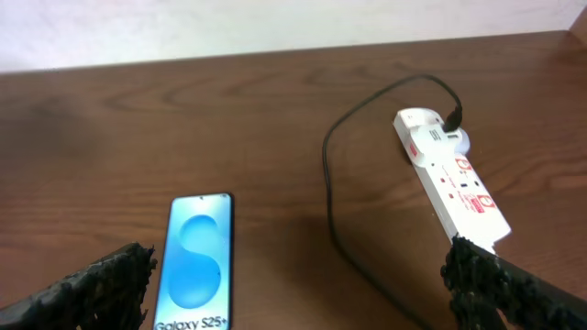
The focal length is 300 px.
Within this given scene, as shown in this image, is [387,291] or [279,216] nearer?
[387,291]

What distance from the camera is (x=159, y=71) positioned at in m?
0.543

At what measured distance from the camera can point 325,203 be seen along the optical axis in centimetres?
37.5

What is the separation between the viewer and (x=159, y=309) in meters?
0.293

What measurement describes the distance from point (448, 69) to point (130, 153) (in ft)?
1.824

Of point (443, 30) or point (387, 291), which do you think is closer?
point (387, 291)

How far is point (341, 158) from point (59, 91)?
1.633 ft

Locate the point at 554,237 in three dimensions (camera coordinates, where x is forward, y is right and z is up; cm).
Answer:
(34.4, 30.8, -8.7)

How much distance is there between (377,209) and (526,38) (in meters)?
0.541

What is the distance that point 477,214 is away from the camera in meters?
0.336

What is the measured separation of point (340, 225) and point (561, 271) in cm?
24.0

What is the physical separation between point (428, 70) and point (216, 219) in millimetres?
455

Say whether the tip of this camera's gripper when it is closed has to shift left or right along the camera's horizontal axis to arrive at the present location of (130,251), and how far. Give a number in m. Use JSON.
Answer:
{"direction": "left", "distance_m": 0.046}

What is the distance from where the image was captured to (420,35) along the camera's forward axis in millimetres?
586

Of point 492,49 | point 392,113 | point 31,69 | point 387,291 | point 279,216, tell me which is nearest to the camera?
point 387,291

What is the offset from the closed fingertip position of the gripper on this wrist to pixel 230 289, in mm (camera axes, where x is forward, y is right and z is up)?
(215, -62, -96)

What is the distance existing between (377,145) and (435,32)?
12.62 inches

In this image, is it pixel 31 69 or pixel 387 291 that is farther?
pixel 31 69

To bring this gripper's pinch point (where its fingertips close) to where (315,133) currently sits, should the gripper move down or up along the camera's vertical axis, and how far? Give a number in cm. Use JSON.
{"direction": "up", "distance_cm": 8.0}

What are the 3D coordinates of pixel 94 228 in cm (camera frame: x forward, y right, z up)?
(35.7, -23.8, -7.9)

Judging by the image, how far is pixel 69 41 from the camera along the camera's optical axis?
1.602ft

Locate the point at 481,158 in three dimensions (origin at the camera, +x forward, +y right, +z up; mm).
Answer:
(418, 270, 8)

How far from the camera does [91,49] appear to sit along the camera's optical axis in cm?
50.3

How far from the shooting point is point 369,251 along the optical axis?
33.7cm

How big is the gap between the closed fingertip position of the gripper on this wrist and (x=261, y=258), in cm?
25.1

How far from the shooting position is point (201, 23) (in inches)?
19.68

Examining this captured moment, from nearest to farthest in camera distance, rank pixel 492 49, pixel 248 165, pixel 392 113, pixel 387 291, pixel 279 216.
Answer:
pixel 387 291 < pixel 279 216 < pixel 248 165 < pixel 392 113 < pixel 492 49
